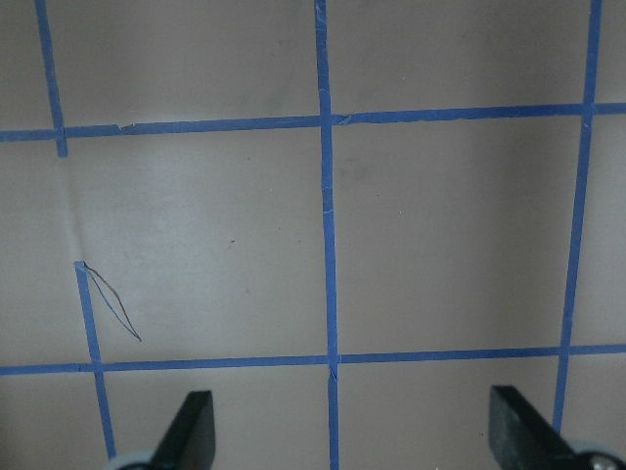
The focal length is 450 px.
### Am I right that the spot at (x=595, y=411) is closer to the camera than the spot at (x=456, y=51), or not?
No.

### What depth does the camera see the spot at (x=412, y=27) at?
39.9 cm.

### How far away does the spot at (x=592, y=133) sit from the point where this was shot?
42.0 cm.

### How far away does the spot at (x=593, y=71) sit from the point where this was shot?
40.7 cm.

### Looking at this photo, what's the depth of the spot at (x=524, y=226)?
44.1 cm.

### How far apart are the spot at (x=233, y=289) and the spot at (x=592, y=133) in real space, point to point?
37.2 cm.

